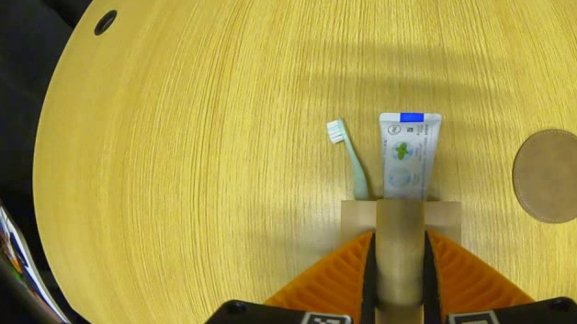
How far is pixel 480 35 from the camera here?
20.8 centimetres

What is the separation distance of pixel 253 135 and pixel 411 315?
20.2cm

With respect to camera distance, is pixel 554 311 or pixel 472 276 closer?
pixel 554 311

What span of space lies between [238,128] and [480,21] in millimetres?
263

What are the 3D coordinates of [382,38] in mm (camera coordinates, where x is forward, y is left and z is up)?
(238, -81, 130)

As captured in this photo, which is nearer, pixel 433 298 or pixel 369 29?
pixel 433 298

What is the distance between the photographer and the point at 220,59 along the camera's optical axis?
291mm

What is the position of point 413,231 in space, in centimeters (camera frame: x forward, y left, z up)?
(12.4, -5.5, -3.8)

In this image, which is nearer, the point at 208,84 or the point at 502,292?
the point at 502,292

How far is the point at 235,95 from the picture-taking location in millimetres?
275

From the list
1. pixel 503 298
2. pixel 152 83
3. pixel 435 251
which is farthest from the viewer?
pixel 152 83

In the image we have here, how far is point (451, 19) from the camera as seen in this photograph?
219 millimetres

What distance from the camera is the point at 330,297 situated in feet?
0.310

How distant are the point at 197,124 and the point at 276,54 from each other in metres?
0.109

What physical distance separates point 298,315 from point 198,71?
287 mm

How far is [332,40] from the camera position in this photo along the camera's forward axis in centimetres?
25.4

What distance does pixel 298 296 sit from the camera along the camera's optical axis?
0.098 meters

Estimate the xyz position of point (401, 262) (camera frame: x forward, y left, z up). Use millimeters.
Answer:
(117, -46, -52)

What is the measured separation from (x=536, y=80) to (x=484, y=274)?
22.3 centimetres

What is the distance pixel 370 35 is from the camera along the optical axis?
243 millimetres

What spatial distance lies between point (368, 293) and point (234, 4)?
0.347 m

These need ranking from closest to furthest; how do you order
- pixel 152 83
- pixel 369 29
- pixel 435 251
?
1. pixel 435 251
2. pixel 369 29
3. pixel 152 83

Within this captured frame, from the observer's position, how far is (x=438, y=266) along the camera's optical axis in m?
0.103
